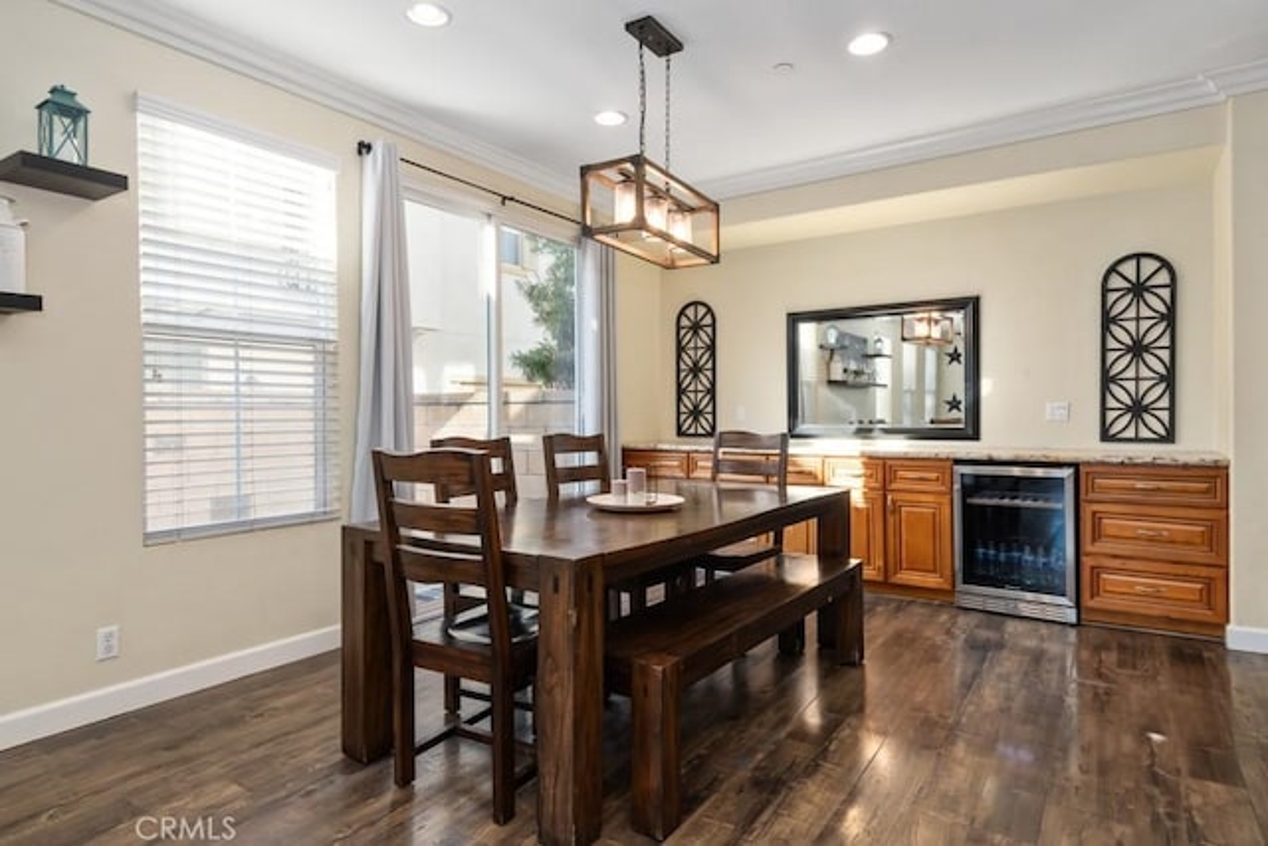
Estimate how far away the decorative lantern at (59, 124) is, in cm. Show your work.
Edges: (63, 84), (63, 161)
Physical size ≈ 26.6 cm
Apparent size = 161 - 84 = 77 px
Focal length ≈ 740 px
Distance = focal length × physical size / apparent size = 740 × 26.6 / 77 = 255.6 cm
